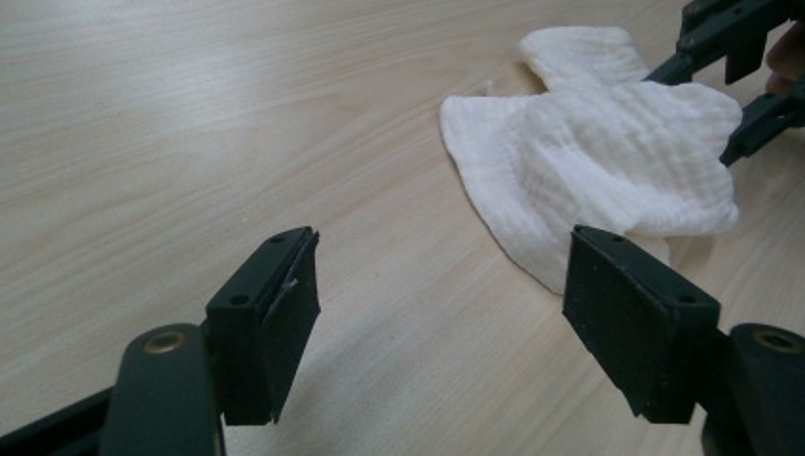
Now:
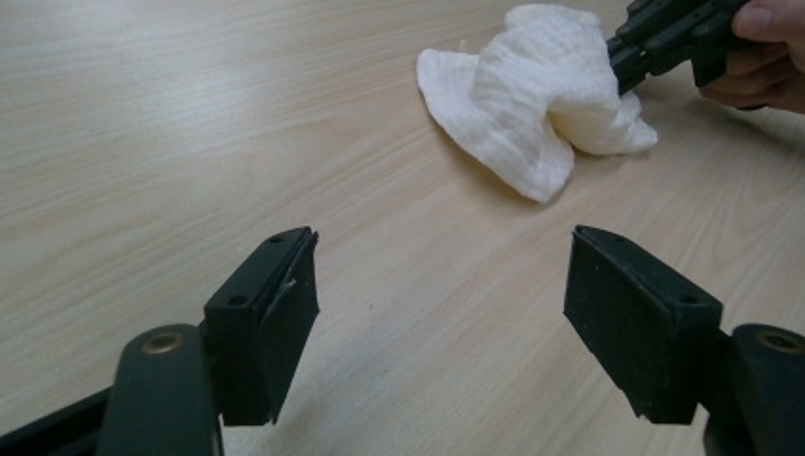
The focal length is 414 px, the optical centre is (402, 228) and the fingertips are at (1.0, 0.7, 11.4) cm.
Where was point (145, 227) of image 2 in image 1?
[149, 198]
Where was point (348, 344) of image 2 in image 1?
[353, 312]
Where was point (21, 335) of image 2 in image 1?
[29, 300]
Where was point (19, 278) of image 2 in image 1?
[25, 246]
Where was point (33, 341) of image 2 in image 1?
[40, 306]
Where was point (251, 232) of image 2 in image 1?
[256, 203]
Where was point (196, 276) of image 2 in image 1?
[201, 245]
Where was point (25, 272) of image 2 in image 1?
[31, 241]
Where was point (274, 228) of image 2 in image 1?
[278, 201]
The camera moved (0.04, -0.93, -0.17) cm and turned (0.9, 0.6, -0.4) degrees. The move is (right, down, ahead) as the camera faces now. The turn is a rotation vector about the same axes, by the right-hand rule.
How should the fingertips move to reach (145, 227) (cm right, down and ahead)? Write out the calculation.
In image 1: (149, 198)
Lens distortion: small
Without the rotation = (149, 198) rotated by (-0.9, -0.6, 0.4) degrees = (143, 203)
Parallax in y = 203 - 227 = -24 px
Pixels from centre = 203 - 228 = -25 px
Depth = (focal length × move down - pixels from centre × move ahead) / parallax = (414 × (-0.93) - (-25) × (-0.17)) / (-24) = (-385.02 - 4.25) / (-24) = -389.27 / (-24) = 16.2 cm
Right of the camera ≈ -10.2 cm
Down from the camera ≈ -0.1 cm
From the fingertips = (right, down, depth) - fingertips = (-10.2, -0.1, 16.2) - (1.0, 0.7, 11.4) = (-11.2, -0.8, 4.8) cm
If I closed now, would that point be between the fingertips? no
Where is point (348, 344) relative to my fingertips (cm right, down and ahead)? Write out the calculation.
In image 1: (353, 312)
Lens distortion: small
Without the rotation = (353, 312) rotated by (-0.9, -0.6, 0.4) degrees = (348, 319)
Parallax in y = 319 - 344 = -25 px
Pixels from centre = 319 - 228 = 91 px
Depth = (focal length × move down - pixels from centre × move ahead) / parallax = (414 × (-0.93) - 91 × (-0.17)) / (-25) = (-385.02 - (-15.47)) / (-25) = -369.55 / (-25) = 14.8 cm
Right of the camera = (x - centre x) × depth / focal length = (348 - 402) × 14.8 / 414 = -1.9 cm
Down from the camera = (y - centre y) × depth / focal length = (344 - 228) × 14.8 / 414 = 4.1 cm
From the fingertips = (right, down, depth) - fingertips = (-1.9, 4.1, 14.8) - (1.0, 0.7, 11.4) = (-2.9, 3.4, 3.4) cm
If I closed now, would that point be between the fingertips? no
